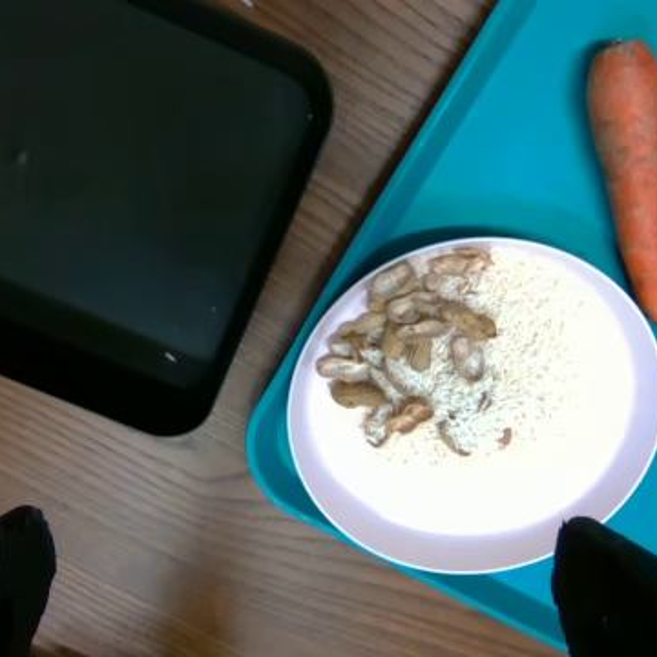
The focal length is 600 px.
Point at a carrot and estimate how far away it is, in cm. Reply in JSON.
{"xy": [625, 83], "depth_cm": 23.8}
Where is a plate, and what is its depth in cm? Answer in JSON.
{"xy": [462, 519], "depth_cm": 33.1}
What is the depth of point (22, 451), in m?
0.340
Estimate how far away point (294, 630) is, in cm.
37.5
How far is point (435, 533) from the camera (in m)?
0.334
